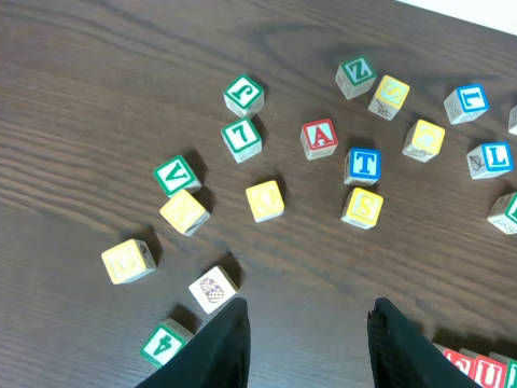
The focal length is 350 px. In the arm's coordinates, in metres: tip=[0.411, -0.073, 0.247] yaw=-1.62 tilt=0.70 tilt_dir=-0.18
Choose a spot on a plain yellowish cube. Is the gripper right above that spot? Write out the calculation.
Plain yellowish cube: at (185, 213)
Spot straight below the gripper: (274, 290)
Error right in the picture ≈ -0.083 m
Error up in the picture ≈ 0.067 m
Picture right, in the arm's axes = (cos(yaw), sin(yaw)) = (cos(-1.62), sin(-1.62)) = (-0.049, -0.999)
Picture up, in the arm's axes = (-sin(yaw), cos(yaw)) = (0.999, -0.049)
Move = error right * picture right + error up * picture up = -0.083 * (-0.049, -0.999) + 0.067 * (0.999, -0.049) = (0.071, 0.080) m
Goal = tip + move = (0.411, -0.073) + (0.071, 0.080) = (0.482, 0.007) m
Length of the move = sqrt(0.071^2 + 0.080^2) = 0.107 m
Lined up (within 0.02 m)? 0.107 >= 0.02, so no
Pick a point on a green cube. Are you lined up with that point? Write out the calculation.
Green cube: at (176, 176)
Spot straight below the gripper: (274, 290)
Error right in the picture ≈ -0.095 m
Error up in the picture ≈ 0.101 m
Picture right, in the arm's axes = (cos(yaw), sin(yaw)) = (cos(-1.62), sin(-1.62)) = (-0.049, -0.999)
Picture up, in the arm's axes = (-sin(yaw), cos(yaw)) = (0.999, -0.049)
Move = error right * picture right + error up * picture up = -0.095 * (-0.049, -0.999) + 0.101 * (0.999, -0.049) = (0.106, 0.090) m
Goal = tip + move = (0.411, -0.073) + (0.106, 0.090) = (0.517, 0.017) m
Length of the move = sqrt(0.106^2 + 0.090^2) = 0.139 m
Lined up (within 0.02 m)? 0.139 >= 0.02, so no
